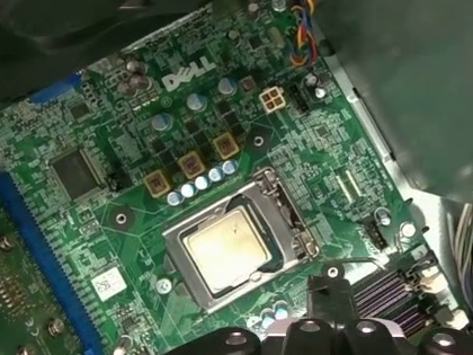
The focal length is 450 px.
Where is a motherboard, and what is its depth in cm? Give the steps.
Location: (177, 184)
Edge pixels: (43, 267), (353, 111)
Size in pixels = sqrt((353 - 43)^2 + (267 - 111)^2) = 347 px
True size: about 16.2 cm
Distance from the camera = focal length * true size / size in pixels = 450 * 16.2 / 347 = 21.0 cm
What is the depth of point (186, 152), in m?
0.218
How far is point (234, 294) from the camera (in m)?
0.212
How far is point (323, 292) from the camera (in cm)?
14.3
